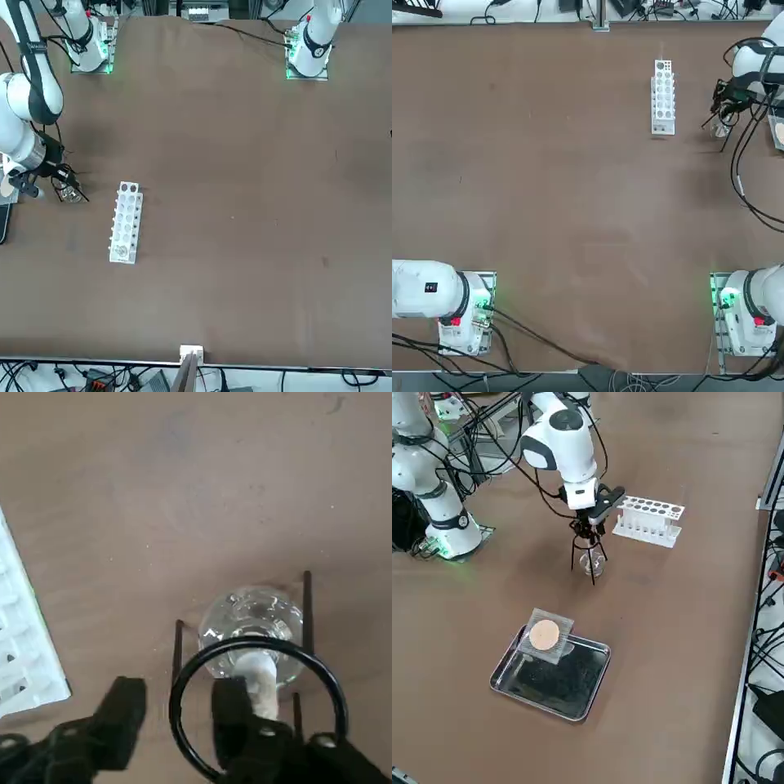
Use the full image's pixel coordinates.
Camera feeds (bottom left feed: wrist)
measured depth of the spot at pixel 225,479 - 9.7 inches
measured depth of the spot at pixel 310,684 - 10.3 inches
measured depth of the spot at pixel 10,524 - 11.2 inches
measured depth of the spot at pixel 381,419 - 8.7 inches
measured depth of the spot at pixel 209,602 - 10.4 inches
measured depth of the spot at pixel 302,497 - 9.4 inches
